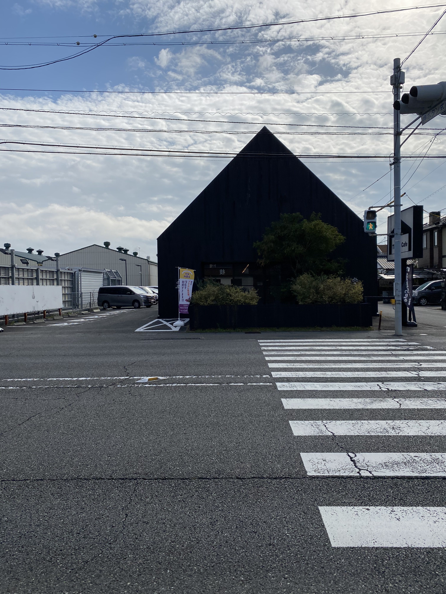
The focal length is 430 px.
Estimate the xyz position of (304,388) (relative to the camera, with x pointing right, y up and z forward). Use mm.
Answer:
(1380, -1552, 7305)

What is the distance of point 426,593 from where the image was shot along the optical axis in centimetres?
247

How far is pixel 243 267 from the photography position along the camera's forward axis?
23.8 m

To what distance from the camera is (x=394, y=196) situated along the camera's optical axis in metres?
14.8

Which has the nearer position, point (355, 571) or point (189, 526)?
point (355, 571)

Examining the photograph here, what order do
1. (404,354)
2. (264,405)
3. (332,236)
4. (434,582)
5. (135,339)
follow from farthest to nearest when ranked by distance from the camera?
1. (332,236)
2. (135,339)
3. (404,354)
4. (264,405)
5. (434,582)

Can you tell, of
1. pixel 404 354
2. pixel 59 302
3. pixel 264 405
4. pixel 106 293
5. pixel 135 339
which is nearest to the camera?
pixel 264 405

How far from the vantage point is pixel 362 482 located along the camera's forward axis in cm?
382

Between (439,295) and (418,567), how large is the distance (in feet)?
113

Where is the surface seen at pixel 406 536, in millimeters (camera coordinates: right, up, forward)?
(1279, -1671, 3006)

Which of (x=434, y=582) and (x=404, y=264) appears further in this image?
(x=404, y=264)

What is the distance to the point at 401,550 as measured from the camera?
2.88m

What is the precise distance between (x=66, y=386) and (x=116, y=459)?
12.3 ft

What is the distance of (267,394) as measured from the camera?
22.7 ft

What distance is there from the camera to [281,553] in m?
2.83

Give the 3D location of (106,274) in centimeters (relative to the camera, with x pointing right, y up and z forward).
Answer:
(-995, 191, 3697)

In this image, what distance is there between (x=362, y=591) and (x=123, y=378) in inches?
253

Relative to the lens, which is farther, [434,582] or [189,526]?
[189,526]

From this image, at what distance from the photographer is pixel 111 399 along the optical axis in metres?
6.80

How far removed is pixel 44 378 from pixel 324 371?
5.54 meters

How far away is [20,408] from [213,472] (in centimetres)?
373

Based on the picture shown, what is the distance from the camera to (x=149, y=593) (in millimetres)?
2496

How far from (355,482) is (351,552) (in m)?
1.02
